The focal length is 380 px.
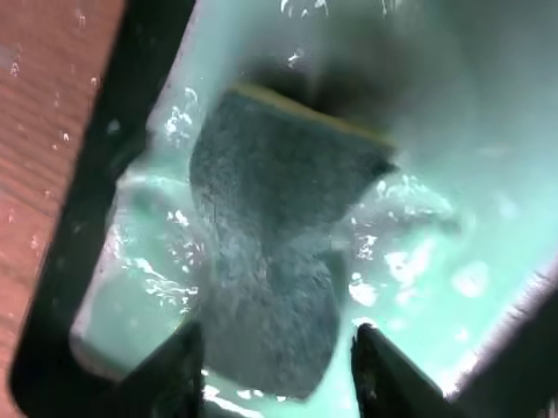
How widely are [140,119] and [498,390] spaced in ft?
0.67

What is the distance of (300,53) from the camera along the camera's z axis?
138mm

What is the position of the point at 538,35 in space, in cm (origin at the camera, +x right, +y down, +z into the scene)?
(8.9, -5.9, 12.8)

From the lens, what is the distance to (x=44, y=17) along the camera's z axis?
0.484 feet

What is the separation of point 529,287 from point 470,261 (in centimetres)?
2.8

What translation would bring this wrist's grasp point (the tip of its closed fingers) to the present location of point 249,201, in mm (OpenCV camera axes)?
(-9, -36, 32)

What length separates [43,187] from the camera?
17.1 cm

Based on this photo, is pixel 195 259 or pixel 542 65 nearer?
pixel 542 65

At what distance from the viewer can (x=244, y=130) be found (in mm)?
121

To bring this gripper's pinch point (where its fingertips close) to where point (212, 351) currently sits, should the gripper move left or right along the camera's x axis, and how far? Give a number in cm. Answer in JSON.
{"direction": "left", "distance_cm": 2.4}

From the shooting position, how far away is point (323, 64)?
0.14m

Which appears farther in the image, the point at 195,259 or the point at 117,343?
the point at 117,343

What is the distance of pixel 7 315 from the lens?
0.20 metres

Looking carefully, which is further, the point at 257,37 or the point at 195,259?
the point at 195,259

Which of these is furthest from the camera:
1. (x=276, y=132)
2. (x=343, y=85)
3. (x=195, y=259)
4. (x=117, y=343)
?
(x=117, y=343)

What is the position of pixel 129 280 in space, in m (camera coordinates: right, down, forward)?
(-0.071, 0.034, 0.178)

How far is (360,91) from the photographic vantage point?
0.460 ft

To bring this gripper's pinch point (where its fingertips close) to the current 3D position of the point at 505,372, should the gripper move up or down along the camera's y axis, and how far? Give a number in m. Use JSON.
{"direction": "down", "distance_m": 0.042}

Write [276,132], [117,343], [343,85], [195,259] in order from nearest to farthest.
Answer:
[276,132], [343,85], [195,259], [117,343]

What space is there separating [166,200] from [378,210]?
0.289ft

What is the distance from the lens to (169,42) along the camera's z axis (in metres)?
0.14

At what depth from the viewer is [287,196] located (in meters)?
0.12

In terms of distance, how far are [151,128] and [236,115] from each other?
5.1 centimetres

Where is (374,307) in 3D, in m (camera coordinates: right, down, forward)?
(0.042, 0.043, 0.167)

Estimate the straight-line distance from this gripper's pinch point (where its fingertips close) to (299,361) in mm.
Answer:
55

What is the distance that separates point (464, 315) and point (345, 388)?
6.5 cm

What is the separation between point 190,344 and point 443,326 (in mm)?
130
